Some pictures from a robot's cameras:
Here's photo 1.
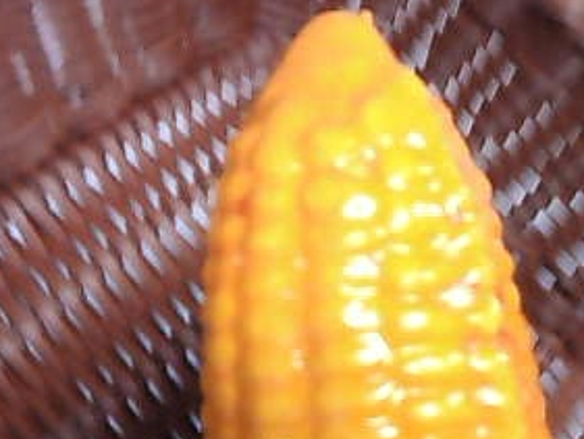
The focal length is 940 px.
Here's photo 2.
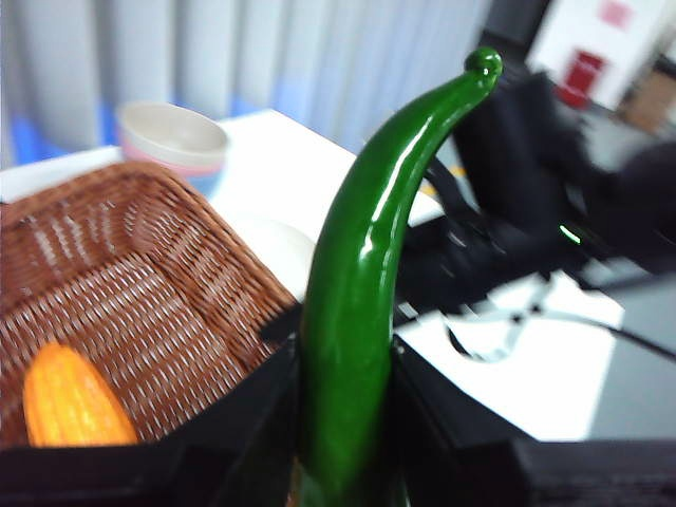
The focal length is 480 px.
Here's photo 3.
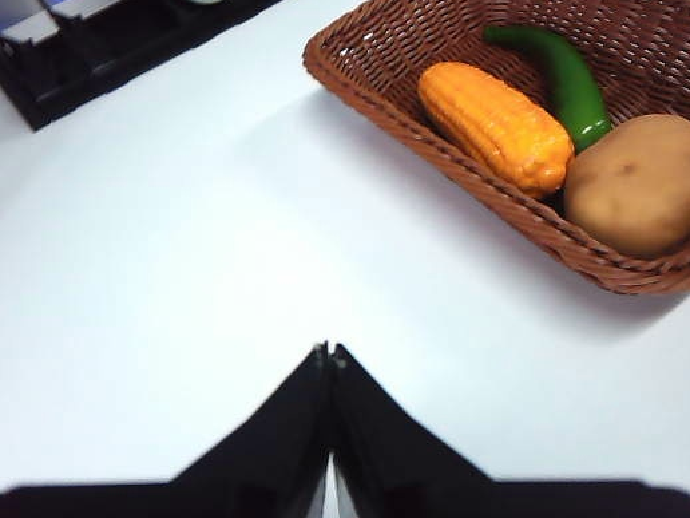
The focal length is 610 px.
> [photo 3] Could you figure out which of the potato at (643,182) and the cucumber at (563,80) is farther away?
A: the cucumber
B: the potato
A
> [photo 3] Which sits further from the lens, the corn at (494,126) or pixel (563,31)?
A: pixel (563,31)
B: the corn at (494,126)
A
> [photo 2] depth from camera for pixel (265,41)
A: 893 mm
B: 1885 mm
A
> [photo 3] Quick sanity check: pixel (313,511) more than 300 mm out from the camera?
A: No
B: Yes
A
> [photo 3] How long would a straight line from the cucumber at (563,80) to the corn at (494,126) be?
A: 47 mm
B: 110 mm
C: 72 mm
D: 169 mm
C
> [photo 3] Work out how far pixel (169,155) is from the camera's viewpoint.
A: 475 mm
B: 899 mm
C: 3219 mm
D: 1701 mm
A
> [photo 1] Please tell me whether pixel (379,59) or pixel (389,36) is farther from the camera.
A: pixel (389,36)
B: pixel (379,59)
A
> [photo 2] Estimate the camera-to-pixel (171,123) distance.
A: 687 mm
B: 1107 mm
A
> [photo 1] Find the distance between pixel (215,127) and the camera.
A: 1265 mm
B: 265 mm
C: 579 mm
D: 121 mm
B
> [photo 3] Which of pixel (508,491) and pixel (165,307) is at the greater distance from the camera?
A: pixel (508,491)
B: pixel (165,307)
B
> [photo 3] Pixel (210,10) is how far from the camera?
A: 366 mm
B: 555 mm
B
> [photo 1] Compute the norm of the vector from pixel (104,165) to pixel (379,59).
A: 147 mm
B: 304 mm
A
